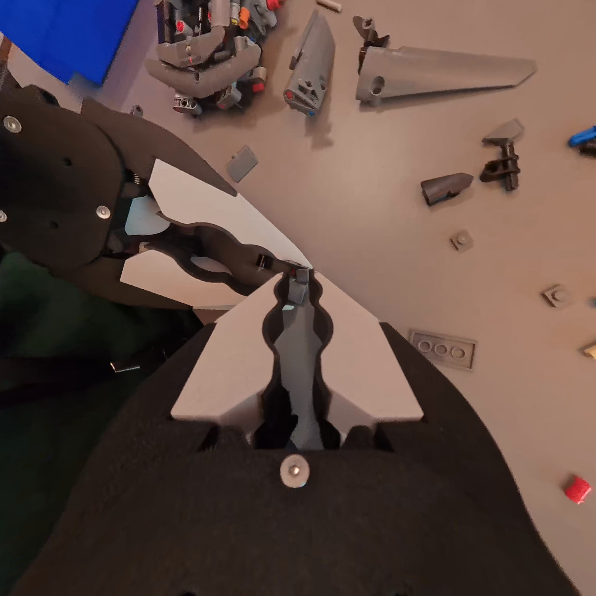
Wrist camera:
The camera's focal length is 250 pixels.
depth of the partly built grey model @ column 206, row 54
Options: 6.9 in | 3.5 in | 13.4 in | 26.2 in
6.9 in
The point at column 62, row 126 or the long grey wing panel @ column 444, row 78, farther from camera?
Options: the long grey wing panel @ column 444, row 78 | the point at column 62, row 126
the long grey wing panel @ column 444, row 78
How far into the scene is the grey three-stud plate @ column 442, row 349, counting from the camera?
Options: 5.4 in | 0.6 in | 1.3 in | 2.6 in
5.4 in
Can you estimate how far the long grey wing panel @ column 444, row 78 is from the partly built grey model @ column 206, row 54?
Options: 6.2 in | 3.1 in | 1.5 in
6.2 in
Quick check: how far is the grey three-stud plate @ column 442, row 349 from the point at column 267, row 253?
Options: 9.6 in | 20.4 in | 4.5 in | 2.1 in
4.5 in
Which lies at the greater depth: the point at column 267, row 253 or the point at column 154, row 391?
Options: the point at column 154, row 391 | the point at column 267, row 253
the point at column 267, row 253
